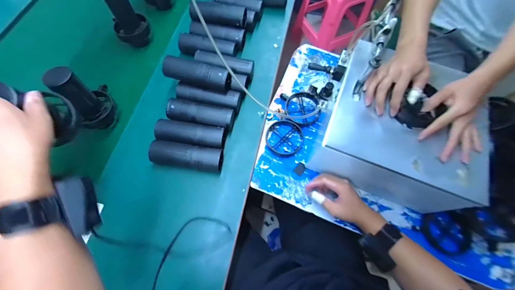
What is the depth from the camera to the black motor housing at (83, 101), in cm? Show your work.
Edges: (55, 67), (110, 126)
Real size parallel to the image plane: about 18.8 cm
Size in the image = sqrt((110 - 55)^2 + (126 - 67)^2) = 81 px
Focal length: about 220 px
Distance = focal length * real size / size in the image = 220 * 18.8 / 81 = 51.1 cm
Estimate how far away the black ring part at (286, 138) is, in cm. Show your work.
Edges: (265, 138), (303, 138)
Real size parallel to the image plane: about 10.0 cm
Size in the image = 303 - 265 = 38 px
Distance = focal length * real size / size in the image = 220 * 10.0 / 38 = 57.9 cm
